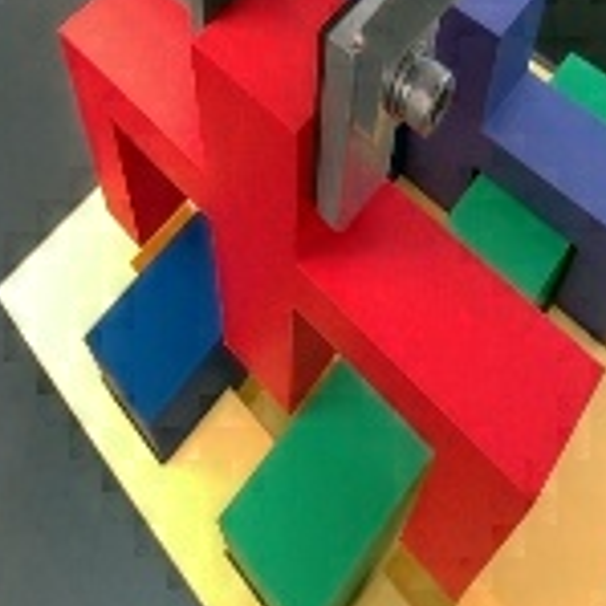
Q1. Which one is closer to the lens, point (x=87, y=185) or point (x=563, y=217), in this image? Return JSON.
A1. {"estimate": "point (x=563, y=217)"}

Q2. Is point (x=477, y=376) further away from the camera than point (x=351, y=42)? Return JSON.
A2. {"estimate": true}

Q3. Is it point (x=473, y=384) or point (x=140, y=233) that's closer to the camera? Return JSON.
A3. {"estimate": "point (x=473, y=384)"}

